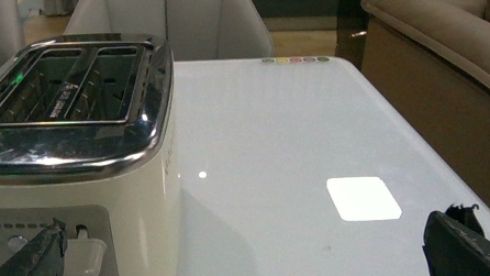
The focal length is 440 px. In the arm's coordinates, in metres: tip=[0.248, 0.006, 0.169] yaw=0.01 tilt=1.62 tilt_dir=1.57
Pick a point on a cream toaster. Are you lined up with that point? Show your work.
Cream toaster: pixel (58, 189)
Spot straight below the gripper: below the image
Error right in the image ≈ -0.088 m
Error up in the image ≈ 0.129 m
Image right, in the arm's axes = (cos(yaw), sin(yaw)) = (cos(0.01), sin(0.01)) = (1.000, 0.010)
Image up, in the arm's axes = (-sin(yaw), cos(yaw)) = (-0.010, 1.000)
Move = error right * image right + error up * image up = -0.088 * (1.000, 0.010) + 0.129 * (-0.010, 1.000) = (-0.089, 0.128) m
Target = tip + move = (0.248, 0.006) + (-0.089, 0.128) = (0.159, 0.134) m
Length of the move = sqrt((-0.089)^2 + 0.128^2) = 0.156 m
Lined up (within 0.02 m)? 0.156 >= 0.02, so no
